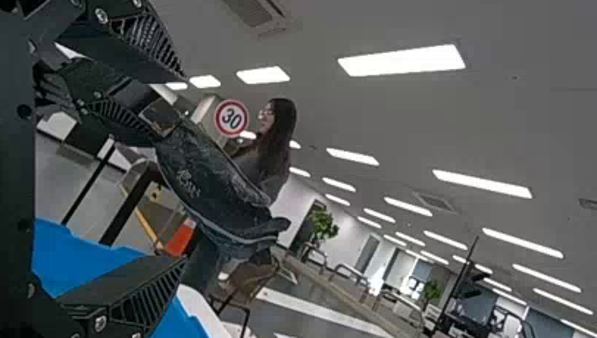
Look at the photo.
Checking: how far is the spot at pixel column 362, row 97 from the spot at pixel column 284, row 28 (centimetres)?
120.3 centimetres.
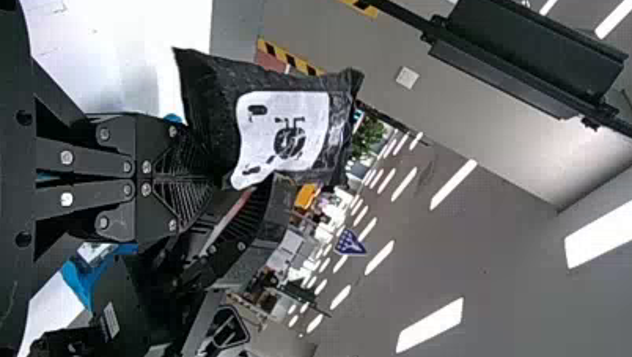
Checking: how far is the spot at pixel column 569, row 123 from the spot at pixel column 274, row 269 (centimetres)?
995.6 centimetres.
